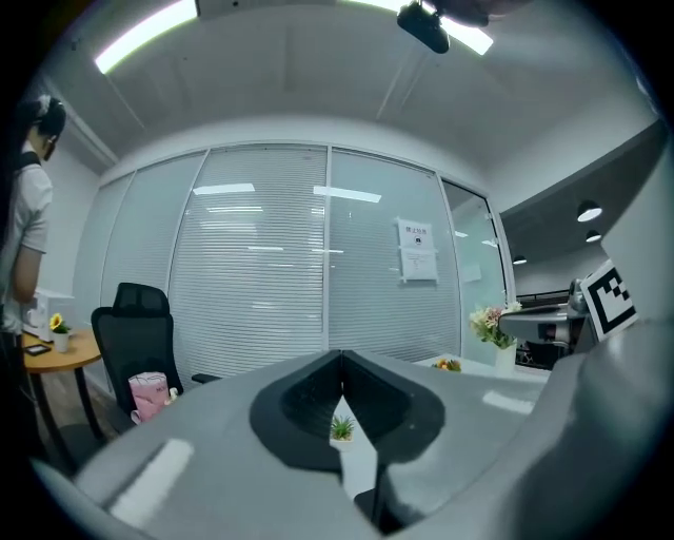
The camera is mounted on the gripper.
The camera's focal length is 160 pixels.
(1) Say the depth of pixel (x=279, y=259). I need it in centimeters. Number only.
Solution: 90.9
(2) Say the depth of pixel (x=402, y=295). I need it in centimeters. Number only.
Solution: 100.9
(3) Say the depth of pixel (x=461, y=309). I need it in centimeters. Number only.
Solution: 106.7
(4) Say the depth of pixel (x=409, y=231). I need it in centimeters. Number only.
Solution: 109.6
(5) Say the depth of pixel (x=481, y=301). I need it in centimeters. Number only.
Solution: 125.8
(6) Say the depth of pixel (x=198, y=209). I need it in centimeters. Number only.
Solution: 86.0
